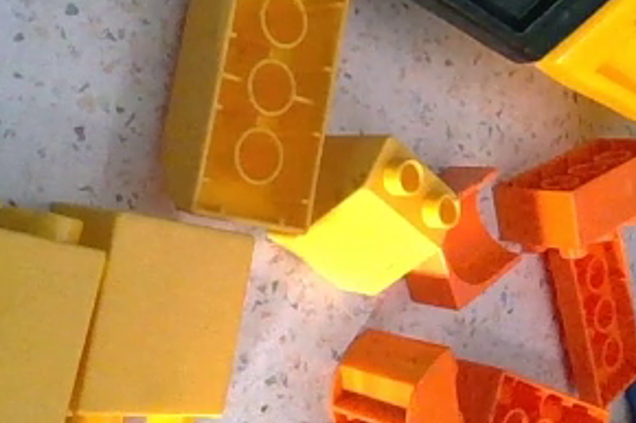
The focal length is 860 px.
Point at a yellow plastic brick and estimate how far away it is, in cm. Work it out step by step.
Position in the image: (262, 36)
Opposite edges: (178, 65), (331, 92)
Size in the image = sqrt((331 - 178)^2 + (92 - 65)^2) = 155 px
Actual size: about 3.6 cm
Depth = focal length * actual size / size in the image = 860 * 3.6 / 155 = 20.0 cm
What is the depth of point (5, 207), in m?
0.174
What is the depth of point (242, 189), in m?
0.191
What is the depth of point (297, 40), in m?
0.199
